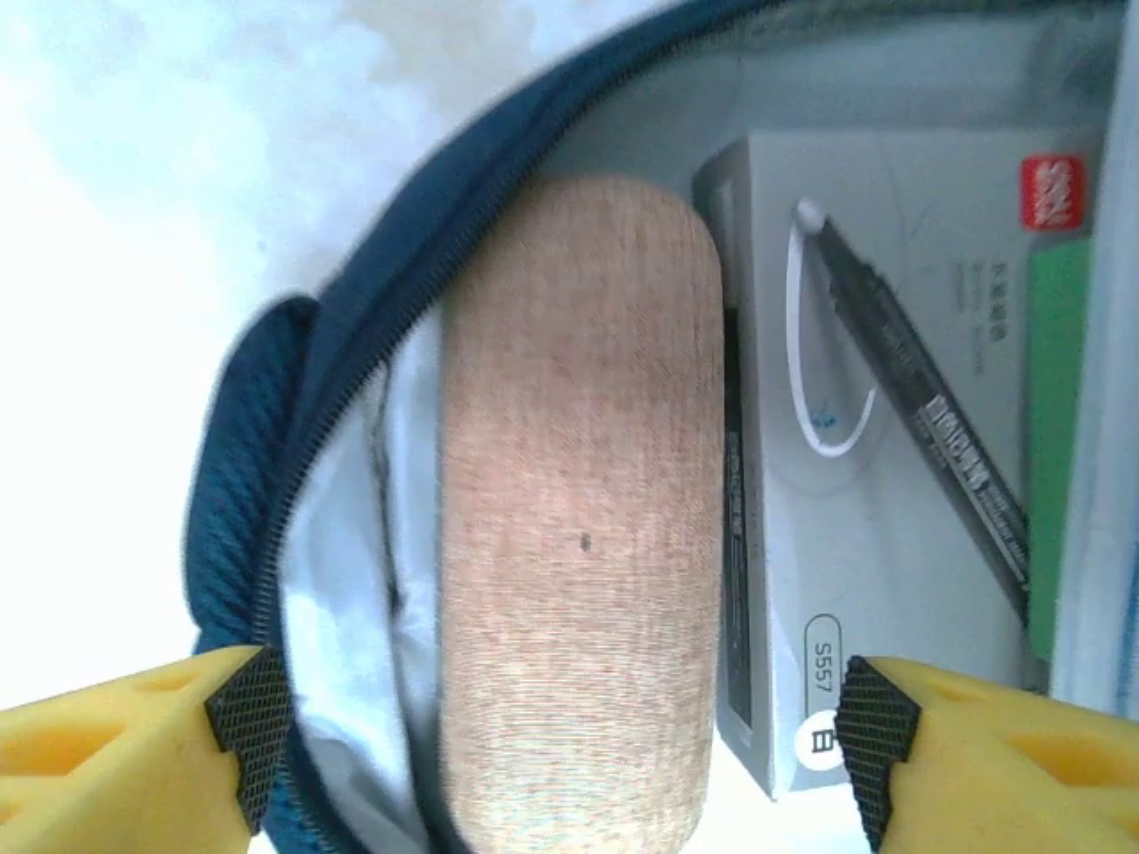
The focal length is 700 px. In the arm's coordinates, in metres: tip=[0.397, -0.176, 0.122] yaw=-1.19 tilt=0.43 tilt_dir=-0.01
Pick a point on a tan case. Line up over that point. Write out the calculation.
Tan case: at (579, 445)
Where the gripper would land: (519, 584)
Gap right in the image ≈ 0.012 m
Gap up in the image ≈ 0.029 m
Image right, in the arm's axes = (cos(yaw), sin(yaw)) = (cos(-1.19), sin(-1.19)) = (0.372, -0.928)
Image up, in the arm's axes = (-sin(yaw), cos(yaw)) = (0.928, 0.372)
Move = gap right × image right + gap up × image up = 0.012 × (0.372, -0.928) + 0.029 × (0.928, 0.372) = (0.031, 0.000) m
Target = tip + move = (0.397, -0.176) + (0.031, 0.000) = (0.428, -0.176) m
Length of the move = √(0.031² + 0.000²) = 0.031 m
Lined up before moving (within 0.02 m)? 0.031 ≥ 0.02, so no
